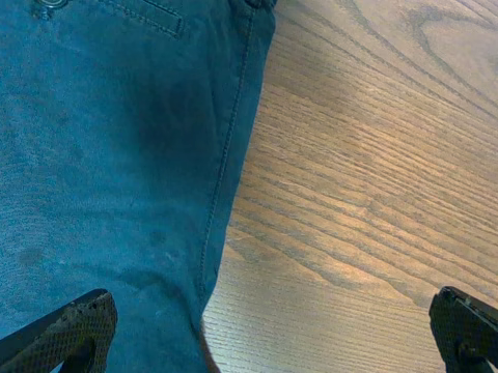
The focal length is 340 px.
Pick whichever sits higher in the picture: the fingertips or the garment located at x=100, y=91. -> In the picture, the garment located at x=100, y=91 appears higher than the fingertips.
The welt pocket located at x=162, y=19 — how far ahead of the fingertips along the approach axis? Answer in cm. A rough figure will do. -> 16cm ahead.
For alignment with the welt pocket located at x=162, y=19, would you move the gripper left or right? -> The answer is left.
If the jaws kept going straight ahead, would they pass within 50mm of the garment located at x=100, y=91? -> No.
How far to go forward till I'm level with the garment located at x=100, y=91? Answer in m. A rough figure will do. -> The garment located at x=100, y=91 is 0.12m ahead.
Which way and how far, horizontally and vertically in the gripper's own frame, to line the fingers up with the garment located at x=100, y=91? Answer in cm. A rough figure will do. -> Go 10cm to the left and 4cm up.
